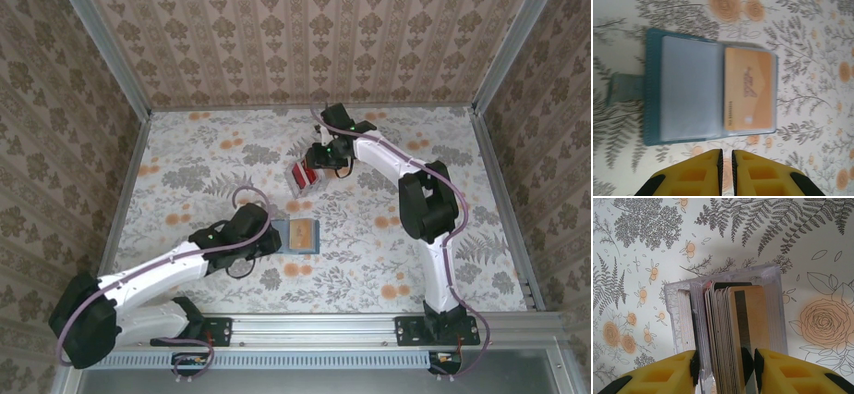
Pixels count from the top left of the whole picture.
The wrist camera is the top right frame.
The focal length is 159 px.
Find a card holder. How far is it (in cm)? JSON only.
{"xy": [695, 87], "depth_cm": 15.2}
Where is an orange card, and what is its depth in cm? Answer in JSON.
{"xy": [748, 94], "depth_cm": 17.2}
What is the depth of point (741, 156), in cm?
7.9
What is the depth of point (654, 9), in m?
0.146
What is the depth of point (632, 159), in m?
0.140
